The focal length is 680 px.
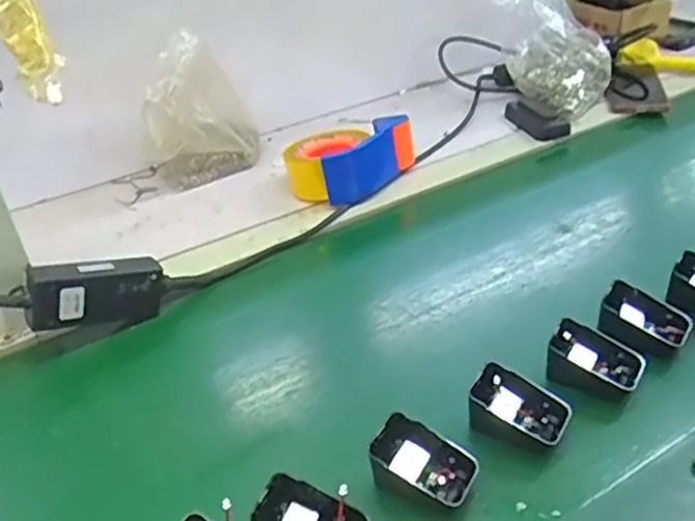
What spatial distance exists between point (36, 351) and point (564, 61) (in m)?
0.77

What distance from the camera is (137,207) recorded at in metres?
0.83

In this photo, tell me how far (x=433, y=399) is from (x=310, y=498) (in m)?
0.26

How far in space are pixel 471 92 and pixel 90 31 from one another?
534 mm

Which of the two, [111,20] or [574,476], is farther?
[111,20]

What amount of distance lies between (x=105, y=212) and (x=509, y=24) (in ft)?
2.02

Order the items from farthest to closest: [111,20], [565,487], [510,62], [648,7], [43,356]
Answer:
[648,7]
[510,62]
[111,20]
[43,356]
[565,487]

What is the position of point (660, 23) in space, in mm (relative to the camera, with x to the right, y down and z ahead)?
(538, -407, 1173)

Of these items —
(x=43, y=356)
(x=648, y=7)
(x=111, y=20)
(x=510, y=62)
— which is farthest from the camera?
(x=648, y=7)

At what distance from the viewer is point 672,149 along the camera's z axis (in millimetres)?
917

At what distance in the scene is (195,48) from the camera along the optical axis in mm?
807

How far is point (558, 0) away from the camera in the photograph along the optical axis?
1.02 metres

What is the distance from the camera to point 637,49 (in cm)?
104.7

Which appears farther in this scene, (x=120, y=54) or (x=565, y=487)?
(x=120, y=54)

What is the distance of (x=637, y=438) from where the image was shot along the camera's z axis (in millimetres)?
492

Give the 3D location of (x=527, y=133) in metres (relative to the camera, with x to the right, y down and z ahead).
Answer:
(0.239, -0.168, 0.904)

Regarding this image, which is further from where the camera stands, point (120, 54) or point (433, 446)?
point (120, 54)

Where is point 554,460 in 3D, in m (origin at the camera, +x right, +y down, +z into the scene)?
(0.143, 0.138, 0.473)

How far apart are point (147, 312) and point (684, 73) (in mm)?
908

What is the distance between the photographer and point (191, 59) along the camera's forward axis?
0.81m

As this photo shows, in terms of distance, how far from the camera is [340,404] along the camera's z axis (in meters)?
0.70

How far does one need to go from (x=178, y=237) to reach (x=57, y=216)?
0.22 meters

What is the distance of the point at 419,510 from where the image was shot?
17.89 inches
